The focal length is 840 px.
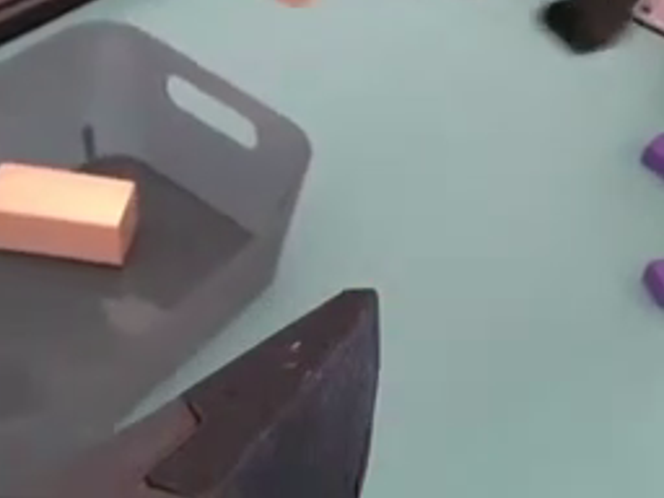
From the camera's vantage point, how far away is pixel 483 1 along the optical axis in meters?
0.631

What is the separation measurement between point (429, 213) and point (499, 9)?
8.95 inches

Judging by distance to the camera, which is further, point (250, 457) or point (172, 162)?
point (172, 162)

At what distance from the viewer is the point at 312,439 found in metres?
0.081

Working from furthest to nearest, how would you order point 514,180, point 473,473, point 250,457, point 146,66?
point 514,180, point 146,66, point 473,473, point 250,457

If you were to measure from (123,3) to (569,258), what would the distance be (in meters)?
0.330

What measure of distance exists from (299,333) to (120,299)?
346 millimetres

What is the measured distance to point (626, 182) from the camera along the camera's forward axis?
521 millimetres

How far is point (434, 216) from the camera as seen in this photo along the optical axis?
48.6 centimetres

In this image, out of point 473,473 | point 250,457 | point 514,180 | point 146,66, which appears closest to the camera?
point 250,457

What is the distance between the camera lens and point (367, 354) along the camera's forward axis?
9.7cm

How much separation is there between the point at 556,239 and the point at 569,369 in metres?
0.089

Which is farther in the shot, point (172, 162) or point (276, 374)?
point (172, 162)

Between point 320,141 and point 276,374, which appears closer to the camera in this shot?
point 276,374

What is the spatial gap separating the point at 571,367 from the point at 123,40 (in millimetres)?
279

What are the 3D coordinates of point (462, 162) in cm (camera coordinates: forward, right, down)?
(51.6, 8.2, -5.4)

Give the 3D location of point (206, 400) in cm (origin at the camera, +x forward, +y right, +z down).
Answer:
(7.8, -1.0, 1.3)

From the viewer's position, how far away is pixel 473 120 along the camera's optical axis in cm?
54.1

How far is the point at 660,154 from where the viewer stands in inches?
20.66

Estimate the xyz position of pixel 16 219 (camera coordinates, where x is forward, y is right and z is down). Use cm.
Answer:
(41.5, -14.0, -1.5)

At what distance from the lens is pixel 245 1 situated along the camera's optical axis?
0.589 metres

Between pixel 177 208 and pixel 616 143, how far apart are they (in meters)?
0.286

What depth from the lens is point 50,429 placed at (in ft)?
1.104
